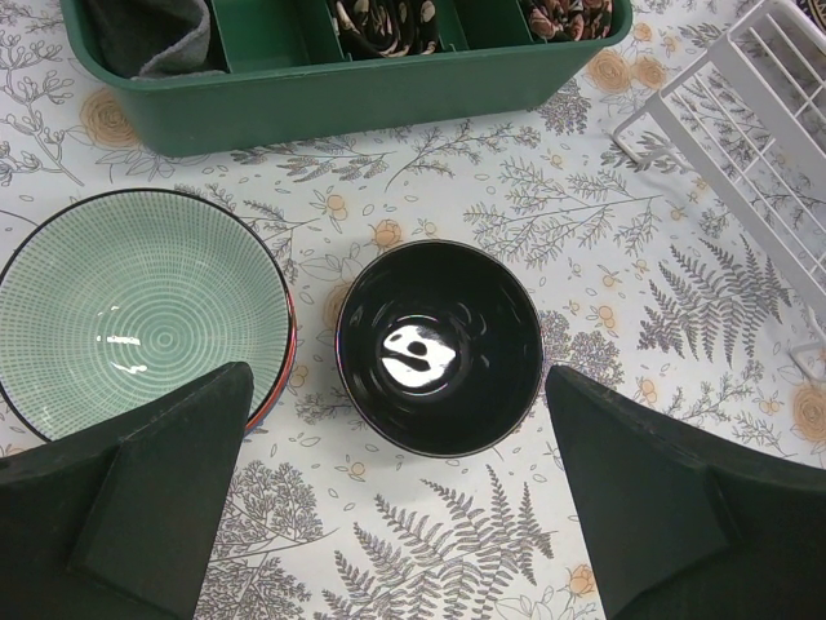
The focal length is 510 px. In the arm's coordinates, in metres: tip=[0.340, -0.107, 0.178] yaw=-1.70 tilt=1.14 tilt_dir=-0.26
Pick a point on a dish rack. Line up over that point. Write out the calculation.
Dish rack: at (769, 103)
Going straight down, the gripper lands at: (326, 407)
Gap right in the image: about 0.230 m
Gap up in the image: about 0.169 m
Image right, in the arm's axes = (cos(yaw), sin(yaw)) = (cos(-1.70), sin(-1.70)) = (-0.129, -0.992)
Image up, in the arm's axes = (-sin(yaw), cos(yaw)) = (0.992, -0.129)
Move = gap right * image right + gap up * image up = 0.230 * (-0.129, -0.992) + 0.169 * (0.992, -0.129) = (0.138, -0.250) m
Target = tip + move = (0.340, -0.107) + (0.138, -0.250) = (0.478, -0.357) m
Distance to move = sqrt(0.138^2 + (-0.250)^2) = 0.286 m
Lined up already (within 0.02 m)? 0.286 >= 0.02, so no
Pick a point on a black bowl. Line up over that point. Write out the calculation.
Black bowl: at (440, 341)
Going straight down, the gripper lands at: (326, 407)
Gap right in the image: about 0.064 m
Gap up in the image: about 0.039 m
Image right, in the arm's axes = (cos(yaw), sin(yaw)) = (cos(-1.70), sin(-1.70)) = (-0.129, -0.992)
Image up, in the arm's axes = (-sin(yaw), cos(yaw)) = (0.992, -0.129)
Move = gap right * image right + gap up * image up = 0.064 * (-0.129, -0.992) + 0.039 * (0.992, -0.129) = (0.030, -0.069) m
Target = tip + move = (0.340, -0.107) + (0.030, -0.069) = (0.370, -0.176) m
Distance to move = sqrt(0.030^2 + (-0.069)^2) = 0.075 m
Lined up already (within 0.02 m)? 0.075 >= 0.02, so no
